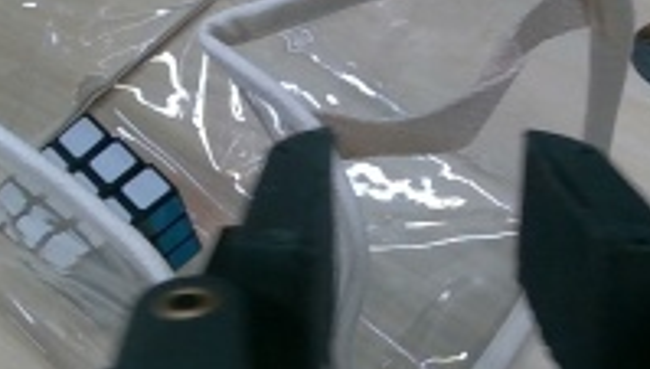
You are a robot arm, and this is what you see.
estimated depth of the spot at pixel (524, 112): 355 millimeters
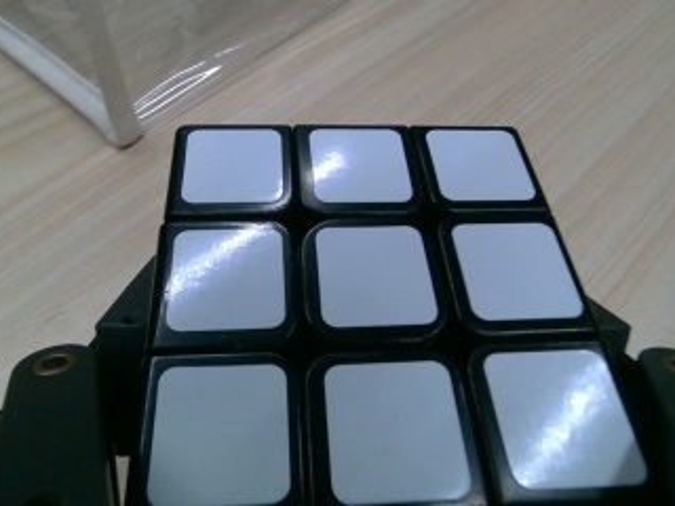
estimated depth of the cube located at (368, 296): 67 millimeters
